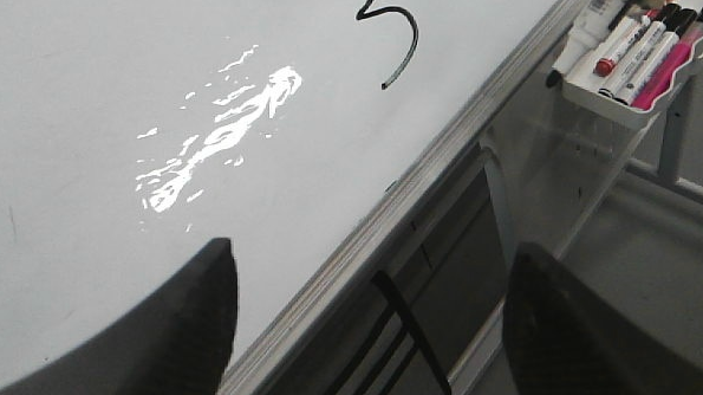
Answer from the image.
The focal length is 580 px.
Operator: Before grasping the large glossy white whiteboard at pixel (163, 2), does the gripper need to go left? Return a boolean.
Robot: True
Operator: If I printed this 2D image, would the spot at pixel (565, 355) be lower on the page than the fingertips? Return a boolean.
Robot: True
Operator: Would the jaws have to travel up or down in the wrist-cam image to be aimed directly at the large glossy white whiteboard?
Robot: Up
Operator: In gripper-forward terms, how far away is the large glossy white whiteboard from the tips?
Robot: 0.201 m
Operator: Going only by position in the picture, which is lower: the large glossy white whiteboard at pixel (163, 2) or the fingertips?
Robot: The fingertips
